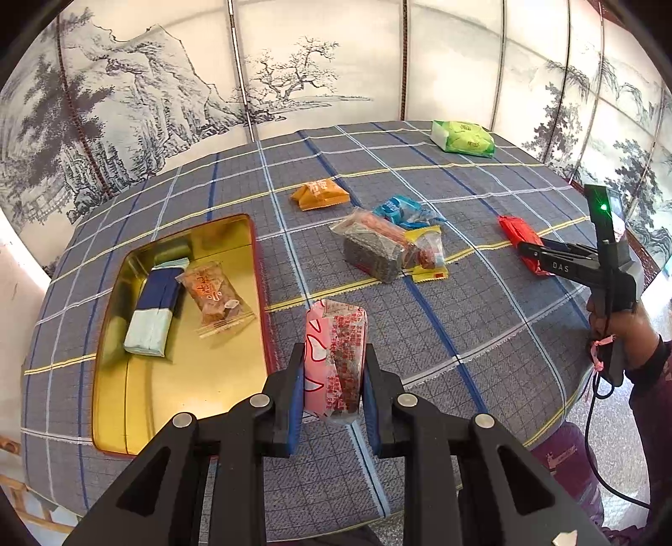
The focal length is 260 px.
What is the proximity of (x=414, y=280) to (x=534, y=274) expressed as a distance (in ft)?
0.569

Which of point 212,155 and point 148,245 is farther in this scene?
point 212,155

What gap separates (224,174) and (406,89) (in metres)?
0.648

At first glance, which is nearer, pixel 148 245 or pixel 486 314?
pixel 486 314

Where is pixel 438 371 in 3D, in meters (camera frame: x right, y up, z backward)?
(0.088, -0.074, -0.199)

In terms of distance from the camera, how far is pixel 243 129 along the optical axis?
0.624 m

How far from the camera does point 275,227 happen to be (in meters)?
0.326

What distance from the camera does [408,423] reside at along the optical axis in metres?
0.067

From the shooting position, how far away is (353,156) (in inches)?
18.02

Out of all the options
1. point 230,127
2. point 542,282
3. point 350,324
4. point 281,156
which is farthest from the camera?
point 230,127

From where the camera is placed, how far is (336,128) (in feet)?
1.893

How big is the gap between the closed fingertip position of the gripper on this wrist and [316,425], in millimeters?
88

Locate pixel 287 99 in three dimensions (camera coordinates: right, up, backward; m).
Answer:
(-0.134, 0.537, -0.597)

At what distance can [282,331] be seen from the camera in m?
0.231

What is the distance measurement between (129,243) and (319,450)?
1.406 ft

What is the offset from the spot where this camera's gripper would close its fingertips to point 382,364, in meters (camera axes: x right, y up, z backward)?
(0.041, -0.032, -0.077)

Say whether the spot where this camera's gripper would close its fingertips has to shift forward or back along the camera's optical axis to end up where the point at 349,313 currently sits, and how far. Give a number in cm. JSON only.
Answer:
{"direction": "back", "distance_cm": 3.1}

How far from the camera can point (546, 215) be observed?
1.113 feet

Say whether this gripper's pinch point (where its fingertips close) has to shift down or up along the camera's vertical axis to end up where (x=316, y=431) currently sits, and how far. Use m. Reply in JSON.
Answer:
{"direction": "down", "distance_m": 0.077}

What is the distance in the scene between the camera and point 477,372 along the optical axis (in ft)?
0.636

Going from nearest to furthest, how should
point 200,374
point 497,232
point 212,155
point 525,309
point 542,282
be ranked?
point 200,374 < point 525,309 < point 542,282 < point 497,232 < point 212,155

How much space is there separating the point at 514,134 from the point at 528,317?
47.19 inches

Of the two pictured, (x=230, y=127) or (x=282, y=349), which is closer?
(x=282, y=349)

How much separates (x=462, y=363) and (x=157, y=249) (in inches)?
13.85

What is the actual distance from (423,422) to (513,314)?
23.2 cm

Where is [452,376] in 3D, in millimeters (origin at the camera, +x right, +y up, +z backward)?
(101, -78, -195)

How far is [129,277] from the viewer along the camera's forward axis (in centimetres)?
24.3
